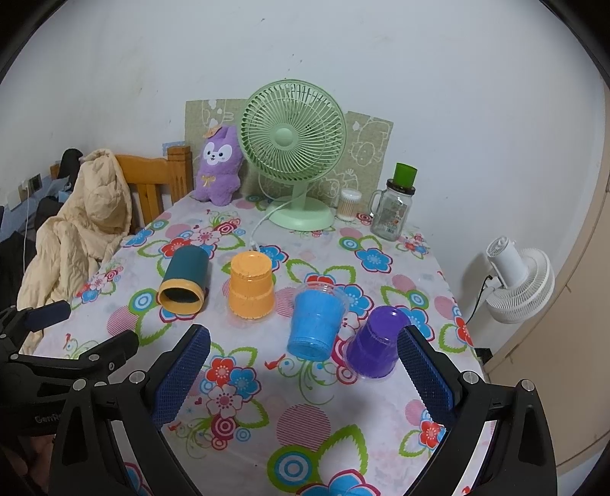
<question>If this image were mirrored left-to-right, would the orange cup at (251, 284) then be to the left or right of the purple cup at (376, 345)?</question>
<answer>right</answer>
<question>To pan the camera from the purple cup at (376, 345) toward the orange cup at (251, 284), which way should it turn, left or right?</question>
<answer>left</answer>
